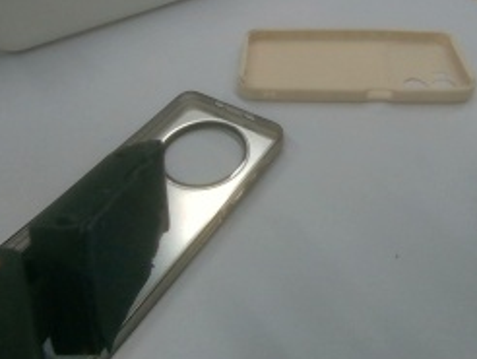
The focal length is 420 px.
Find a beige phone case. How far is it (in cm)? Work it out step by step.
Pixel: (309, 65)
Opposite edges: (241, 63), (466, 67)
Size in pixels = √((466 - 241)² + (67 - 63)²) = 225 px
True size ≈ 16.9 cm
Depth = focal length × true size / size in pixels = 420 × 16.9 / 225 = 31.5 cm
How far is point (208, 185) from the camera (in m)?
0.238
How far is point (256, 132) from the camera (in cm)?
27.0
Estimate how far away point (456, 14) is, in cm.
38.5
